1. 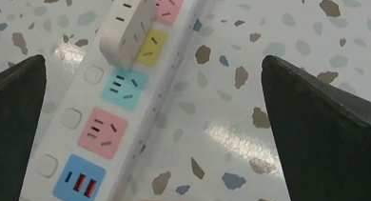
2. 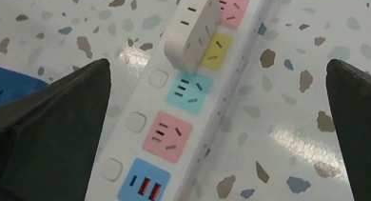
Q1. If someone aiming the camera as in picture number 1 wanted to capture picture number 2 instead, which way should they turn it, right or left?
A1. Left.

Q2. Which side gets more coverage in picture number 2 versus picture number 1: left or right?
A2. Left.

